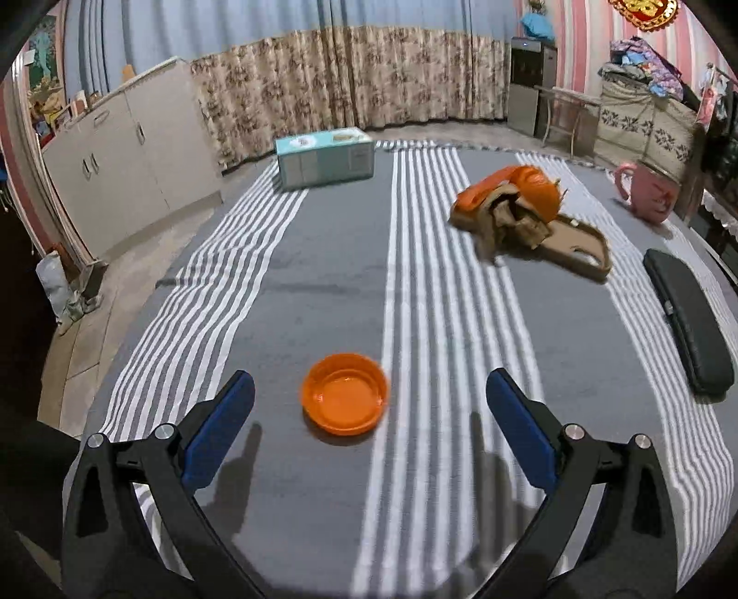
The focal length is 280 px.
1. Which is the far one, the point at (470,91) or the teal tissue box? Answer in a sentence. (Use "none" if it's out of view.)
Depth comparison of the point at (470,91) and the teal tissue box: the farther is the point at (470,91).
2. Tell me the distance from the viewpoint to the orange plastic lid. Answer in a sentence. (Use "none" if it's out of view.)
The orange plastic lid sits 13.0 centimeters from the camera.
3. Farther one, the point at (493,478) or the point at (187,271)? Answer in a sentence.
Between the point at (187,271) and the point at (493,478), the one that lies farther from the camera is the point at (187,271).
